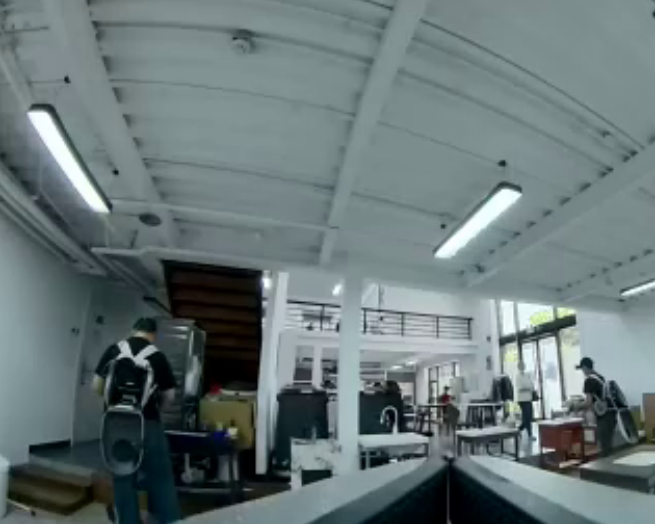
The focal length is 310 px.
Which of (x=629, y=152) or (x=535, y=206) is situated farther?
(x=535, y=206)

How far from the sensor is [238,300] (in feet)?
14.13

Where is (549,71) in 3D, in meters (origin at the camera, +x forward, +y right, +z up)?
(1.300, 1.094, 1.103)

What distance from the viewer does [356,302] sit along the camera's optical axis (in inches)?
142.50

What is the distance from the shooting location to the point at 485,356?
4.50 metres

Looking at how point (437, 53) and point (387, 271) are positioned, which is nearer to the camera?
point (437, 53)

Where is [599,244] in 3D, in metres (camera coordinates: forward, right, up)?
(2.635, 2.981, 0.302)

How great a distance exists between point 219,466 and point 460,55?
160.62 inches

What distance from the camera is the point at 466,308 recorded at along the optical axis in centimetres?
505.6

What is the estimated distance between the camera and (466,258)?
11.441ft

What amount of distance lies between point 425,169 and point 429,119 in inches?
18.76

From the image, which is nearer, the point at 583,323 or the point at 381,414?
the point at 381,414

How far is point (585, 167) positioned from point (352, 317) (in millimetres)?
2755

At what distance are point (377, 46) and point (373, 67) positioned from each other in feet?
0.49

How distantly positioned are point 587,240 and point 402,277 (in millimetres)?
2248

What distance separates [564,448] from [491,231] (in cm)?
305.1

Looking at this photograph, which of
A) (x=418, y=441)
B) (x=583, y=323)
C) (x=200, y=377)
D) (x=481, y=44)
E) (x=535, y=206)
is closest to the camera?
(x=481, y=44)

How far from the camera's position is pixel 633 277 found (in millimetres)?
2967

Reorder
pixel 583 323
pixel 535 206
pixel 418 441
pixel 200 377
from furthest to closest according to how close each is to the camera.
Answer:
pixel 583 323, pixel 200 377, pixel 418 441, pixel 535 206

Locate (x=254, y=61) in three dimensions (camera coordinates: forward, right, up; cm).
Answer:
(170.3, -45.8, 109.6)

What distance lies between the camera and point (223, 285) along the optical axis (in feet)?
13.71

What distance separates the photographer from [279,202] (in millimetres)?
2979

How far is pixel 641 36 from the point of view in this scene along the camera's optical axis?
88.9 cm
